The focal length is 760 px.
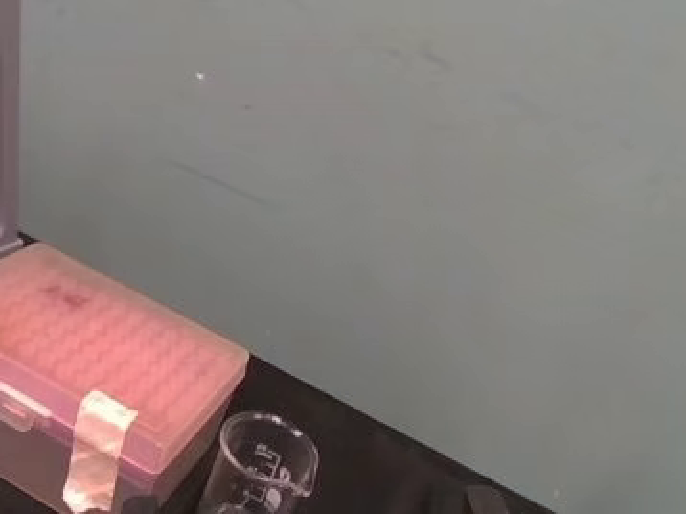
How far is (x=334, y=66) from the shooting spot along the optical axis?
0.634m

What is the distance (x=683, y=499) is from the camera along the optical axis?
26.10 inches

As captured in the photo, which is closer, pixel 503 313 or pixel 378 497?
pixel 378 497

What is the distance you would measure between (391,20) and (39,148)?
14.80 inches

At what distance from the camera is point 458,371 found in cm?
68.5

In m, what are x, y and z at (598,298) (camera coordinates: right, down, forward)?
(0.205, 0.033, 0.631)

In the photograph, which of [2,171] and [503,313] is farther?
[503,313]

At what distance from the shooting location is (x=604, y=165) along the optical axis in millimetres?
599

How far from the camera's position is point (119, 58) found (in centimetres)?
68.4

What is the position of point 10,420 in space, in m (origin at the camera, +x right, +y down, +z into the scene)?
(-0.121, 0.060, 0.265)

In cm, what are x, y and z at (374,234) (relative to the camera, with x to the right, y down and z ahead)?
(2.6, -1.9, 66.9)

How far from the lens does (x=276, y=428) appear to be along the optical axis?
29.8 cm

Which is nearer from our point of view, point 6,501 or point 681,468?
point 6,501

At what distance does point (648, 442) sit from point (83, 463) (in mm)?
530

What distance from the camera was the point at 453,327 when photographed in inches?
26.52

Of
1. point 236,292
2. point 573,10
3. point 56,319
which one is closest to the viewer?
point 56,319

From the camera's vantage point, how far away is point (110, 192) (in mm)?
731

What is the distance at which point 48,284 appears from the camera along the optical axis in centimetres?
31.3

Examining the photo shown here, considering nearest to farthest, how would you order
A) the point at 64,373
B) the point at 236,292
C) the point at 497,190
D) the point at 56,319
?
1. the point at 64,373
2. the point at 56,319
3. the point at 497,190
4. the point at 236,292

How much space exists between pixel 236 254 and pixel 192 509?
0.424 meters

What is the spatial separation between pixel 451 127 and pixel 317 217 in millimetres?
143

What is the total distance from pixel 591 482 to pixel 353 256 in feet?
0.936

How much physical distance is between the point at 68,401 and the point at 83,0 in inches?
20.70
